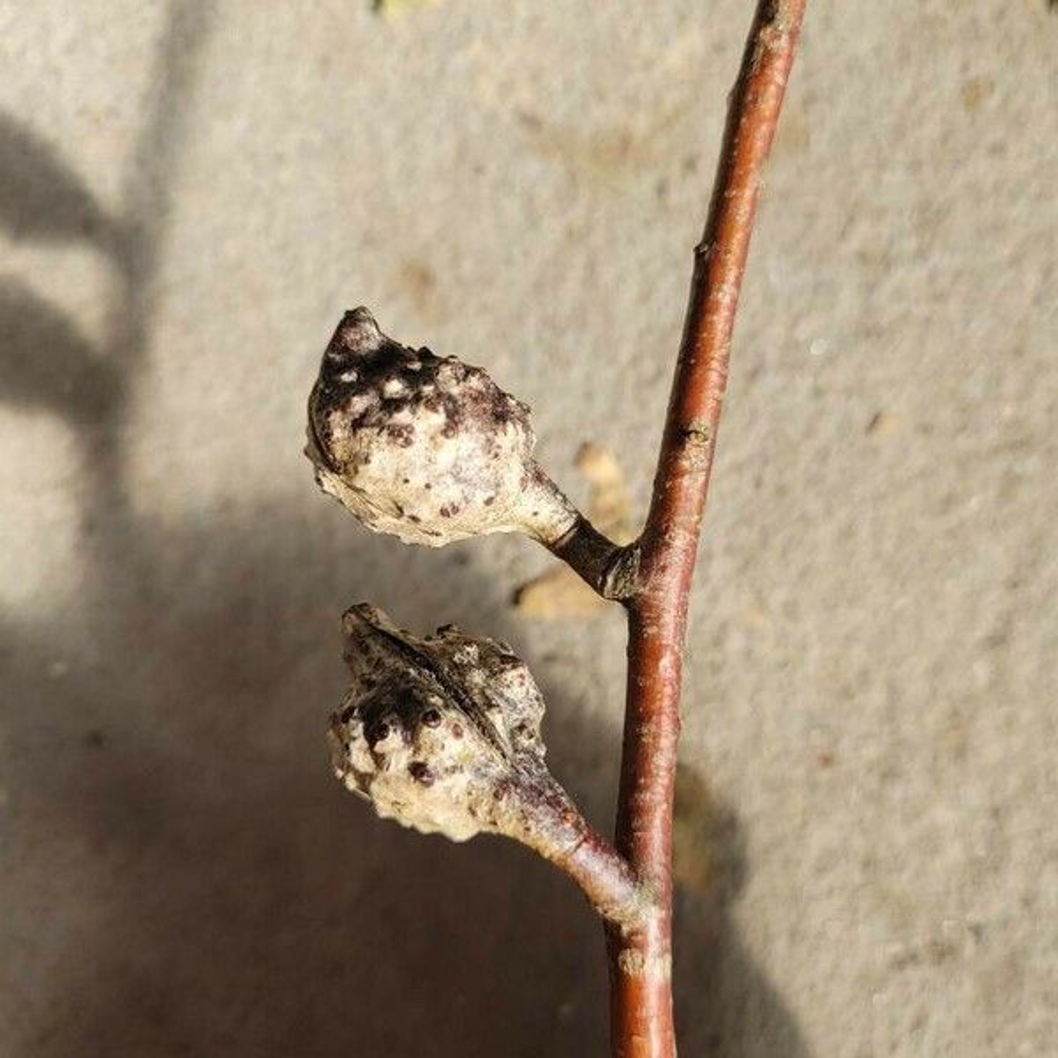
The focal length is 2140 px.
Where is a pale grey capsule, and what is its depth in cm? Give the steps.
Position in the image: (425, 443)
Opposite edges: (320, 372), (563, 535)
Apparent size = √((563 - 320)² + (535 - 372)²) = 293 px
Actual size ≈ 2.6 cm
Distance = focal length · actual size / apparent size = 2140 · 2.6 / 293 = 19.0 cm
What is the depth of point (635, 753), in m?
0.209
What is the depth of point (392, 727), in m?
0.185
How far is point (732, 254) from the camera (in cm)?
21.2
